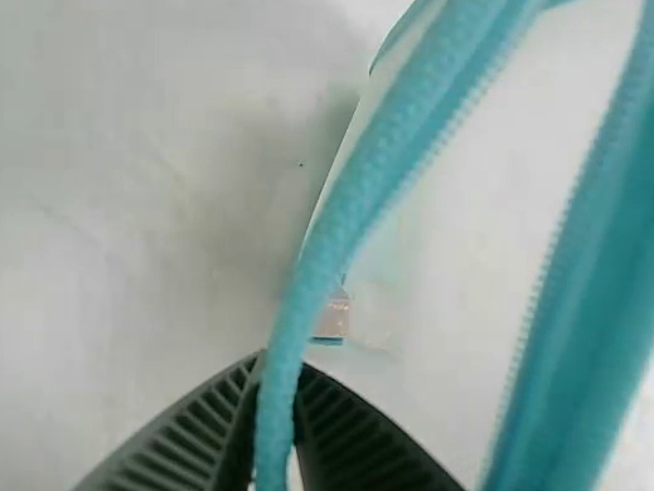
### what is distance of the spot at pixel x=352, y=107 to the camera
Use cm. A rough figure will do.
27 cm, roughly.

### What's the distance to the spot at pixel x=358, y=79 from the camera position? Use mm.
269 mm.

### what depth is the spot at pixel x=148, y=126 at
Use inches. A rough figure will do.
It's about 11 in away.

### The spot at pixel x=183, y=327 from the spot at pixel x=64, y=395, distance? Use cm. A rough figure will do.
They're about 7 cm apart.

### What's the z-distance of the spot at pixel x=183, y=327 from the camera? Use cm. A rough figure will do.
That's 28 cm.

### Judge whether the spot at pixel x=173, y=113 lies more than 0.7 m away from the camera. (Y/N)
N

